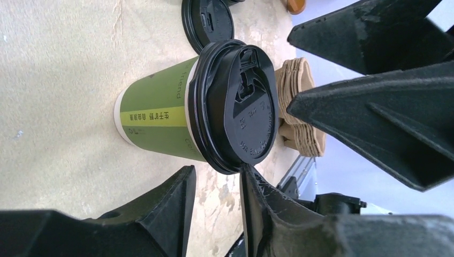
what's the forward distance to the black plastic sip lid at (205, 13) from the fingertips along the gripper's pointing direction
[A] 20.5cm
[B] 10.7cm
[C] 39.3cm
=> [A]
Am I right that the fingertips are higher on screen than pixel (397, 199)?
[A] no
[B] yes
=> [B]
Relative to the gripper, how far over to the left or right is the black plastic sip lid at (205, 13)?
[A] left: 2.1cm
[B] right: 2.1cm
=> [A]
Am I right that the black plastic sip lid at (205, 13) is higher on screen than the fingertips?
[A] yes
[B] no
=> [A]
